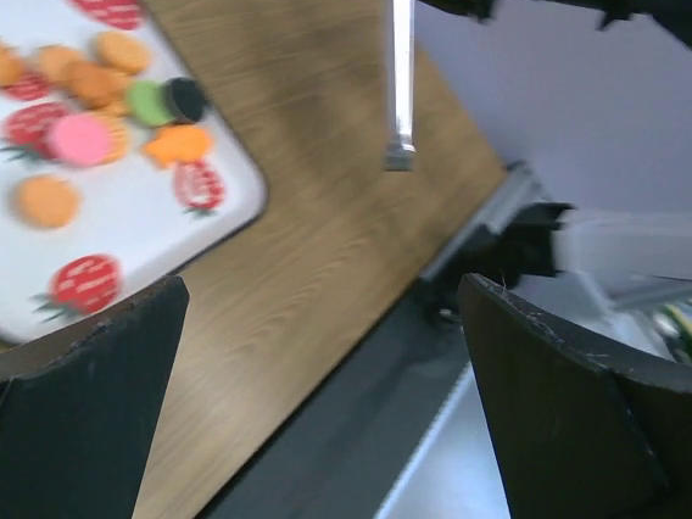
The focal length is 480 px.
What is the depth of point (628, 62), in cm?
67.1
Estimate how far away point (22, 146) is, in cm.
37.2
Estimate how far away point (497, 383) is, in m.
0.118
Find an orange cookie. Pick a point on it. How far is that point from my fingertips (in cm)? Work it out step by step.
Where the fingertips would meet: pixel (319, 287), depth ≈ 14.9 cm
Orange cookie: pixel (46, 201), depth ≈ 35.5 cm
Ahead = object depth - fingertip depth = 35.5 - 14.9 = 20.6 cm
Right of the fingertips ≈ -20.8 cm
Down from the fingertips ≈ -3.9 cm
Straight-line distance = sqrt(ahead^2 + right^2 + down^2) = sqrt(20.6^2 + (-20.8)^2 + (-3.9)^2) = 29.5 cm
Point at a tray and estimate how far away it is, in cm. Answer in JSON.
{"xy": [27, 282], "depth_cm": 34.3}
